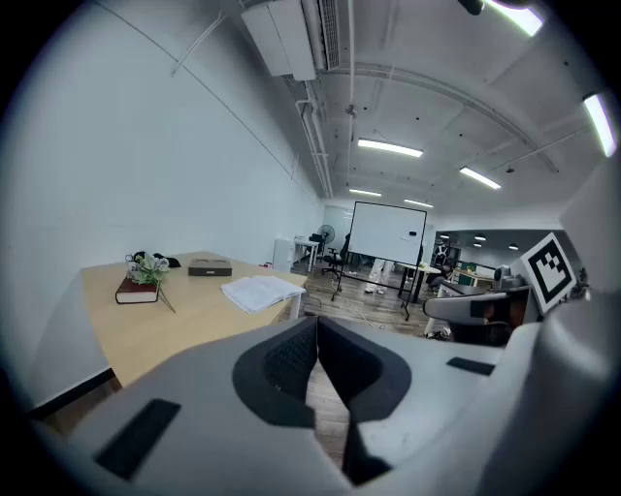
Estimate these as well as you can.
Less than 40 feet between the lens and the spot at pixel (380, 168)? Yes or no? yes
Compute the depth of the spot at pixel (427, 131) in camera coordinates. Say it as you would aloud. seven feet
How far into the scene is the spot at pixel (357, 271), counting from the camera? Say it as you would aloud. fifteen feet
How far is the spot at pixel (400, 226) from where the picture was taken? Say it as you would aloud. seven feet
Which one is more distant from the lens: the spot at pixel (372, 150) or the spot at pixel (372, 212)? the spot at pixel (372, 150)
